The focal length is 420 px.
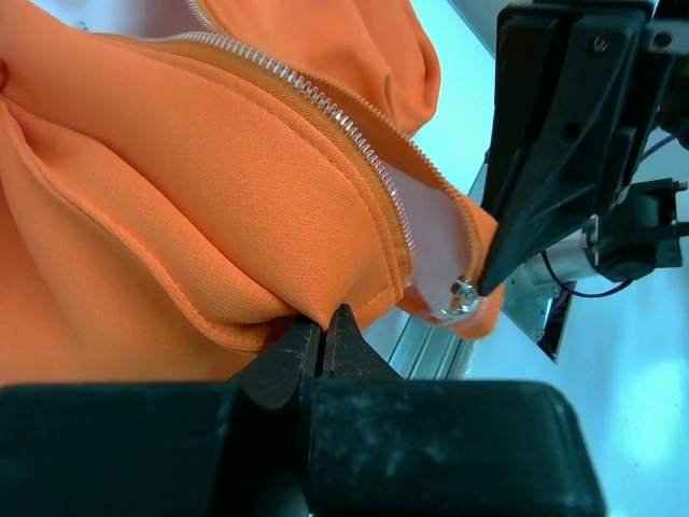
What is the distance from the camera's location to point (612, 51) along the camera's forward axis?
6.54 inches

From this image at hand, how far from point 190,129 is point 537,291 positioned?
1.583 ft

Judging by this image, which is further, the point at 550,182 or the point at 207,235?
the point at 550,182

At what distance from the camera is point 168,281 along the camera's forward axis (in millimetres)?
120

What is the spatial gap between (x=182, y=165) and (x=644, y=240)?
41.5cm

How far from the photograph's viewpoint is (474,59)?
568mm

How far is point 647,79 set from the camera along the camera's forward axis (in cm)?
18.8

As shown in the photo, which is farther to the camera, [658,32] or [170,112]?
[658,32]

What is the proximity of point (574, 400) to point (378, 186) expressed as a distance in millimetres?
503

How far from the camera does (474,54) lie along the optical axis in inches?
22.47

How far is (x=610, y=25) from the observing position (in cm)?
16.4

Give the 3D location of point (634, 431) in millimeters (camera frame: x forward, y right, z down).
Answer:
(570, 390, 235)

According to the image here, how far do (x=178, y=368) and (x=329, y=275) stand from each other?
6.2 centimetres

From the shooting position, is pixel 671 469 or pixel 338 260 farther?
pixel 671 469

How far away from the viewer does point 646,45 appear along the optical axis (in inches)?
6.83

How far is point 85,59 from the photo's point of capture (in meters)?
0.129

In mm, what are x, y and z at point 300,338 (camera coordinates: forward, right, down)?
(106, -12, 20)
